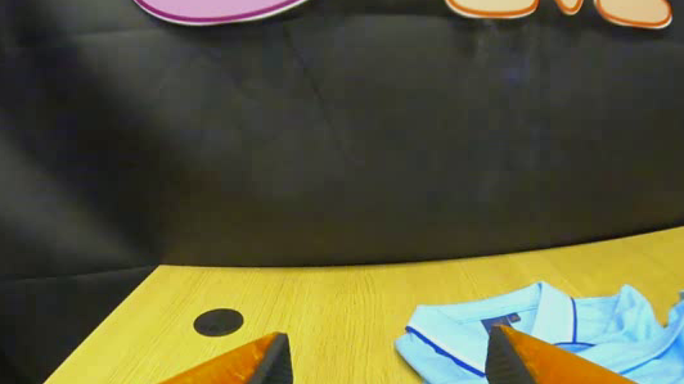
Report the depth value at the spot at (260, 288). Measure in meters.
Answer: Depth: 0.45 meters.
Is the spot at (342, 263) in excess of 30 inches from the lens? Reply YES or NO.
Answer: NO
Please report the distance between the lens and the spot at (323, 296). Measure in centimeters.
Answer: Looks like 43 centimeters.
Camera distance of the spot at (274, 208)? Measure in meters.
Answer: Somewhere near 0.48 meters.
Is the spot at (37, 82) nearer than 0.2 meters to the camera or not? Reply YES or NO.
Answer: NO
